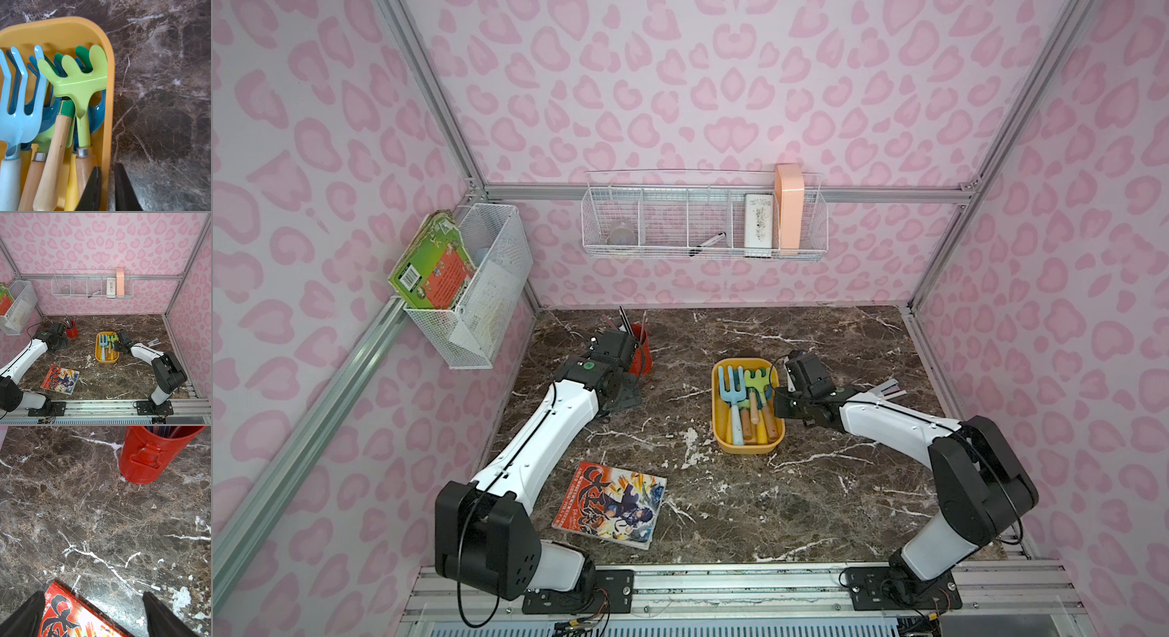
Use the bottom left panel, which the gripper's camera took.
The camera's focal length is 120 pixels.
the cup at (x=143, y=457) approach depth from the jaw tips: 0.124 metres
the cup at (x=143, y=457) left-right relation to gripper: right
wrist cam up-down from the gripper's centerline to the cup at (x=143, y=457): up 0.100 metres
